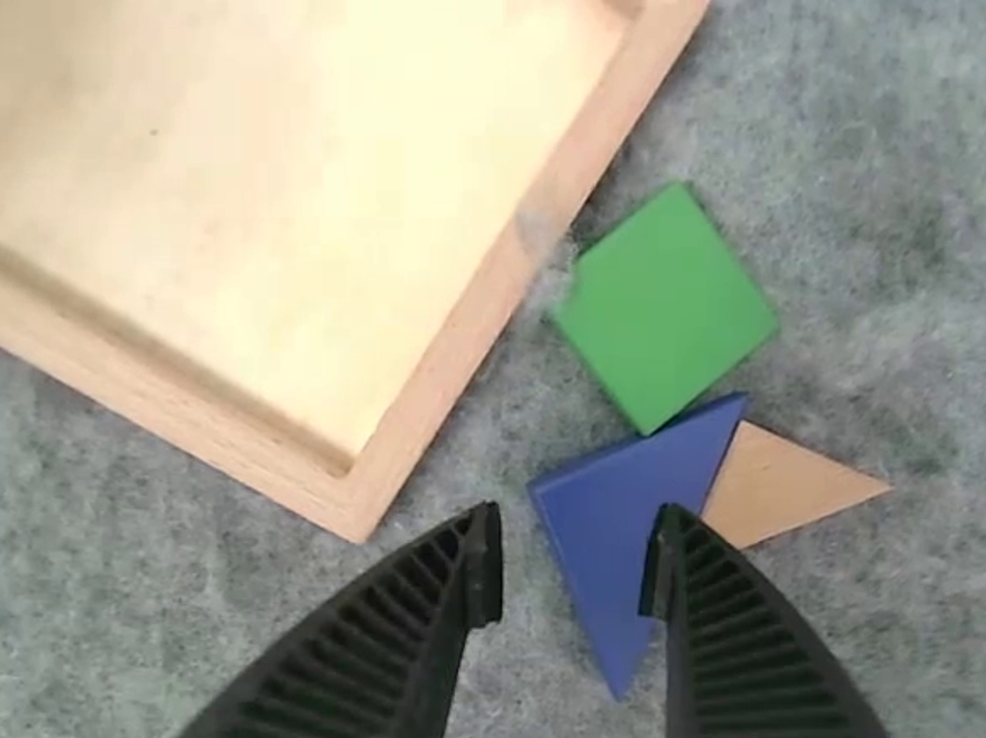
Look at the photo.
the green square - width (cm): 3.6
the green square observed depth (cm): 15.1
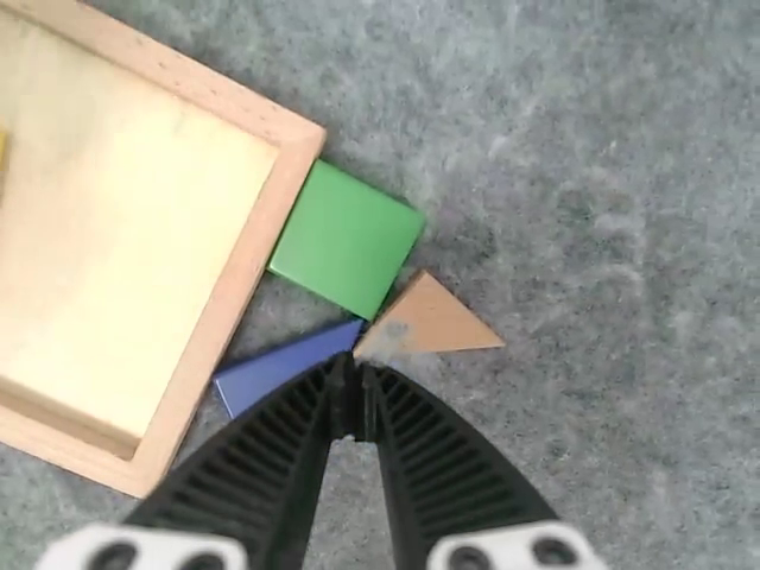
the tan wooden triangle at (425, 321) observed depth (cm): 16.5
